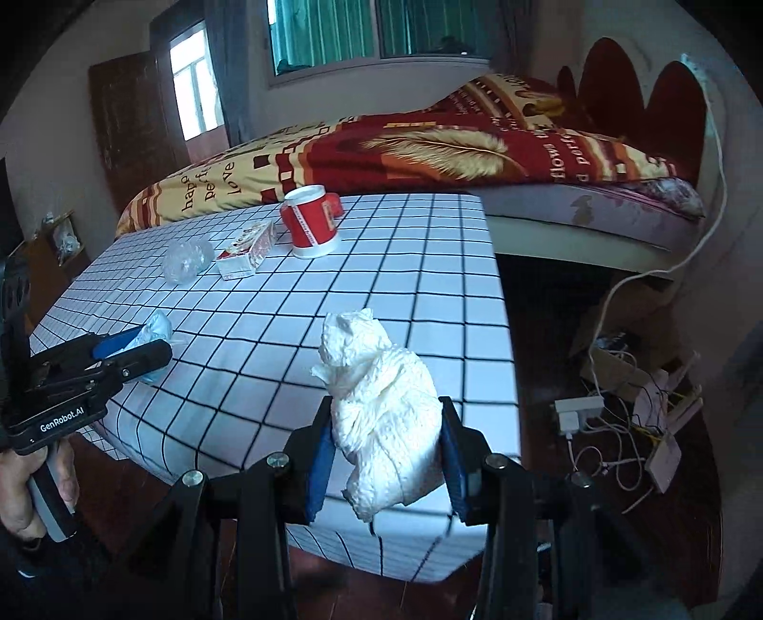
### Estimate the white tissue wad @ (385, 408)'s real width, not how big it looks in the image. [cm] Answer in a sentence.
Measured across, the white tissue wad @ (385, 408) comes to 3.7 cm.

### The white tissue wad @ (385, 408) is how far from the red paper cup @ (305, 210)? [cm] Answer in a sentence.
From the red paper cup @ (305, 210) to the white tissue wad @ (385, 408) it is 29.8 cm.

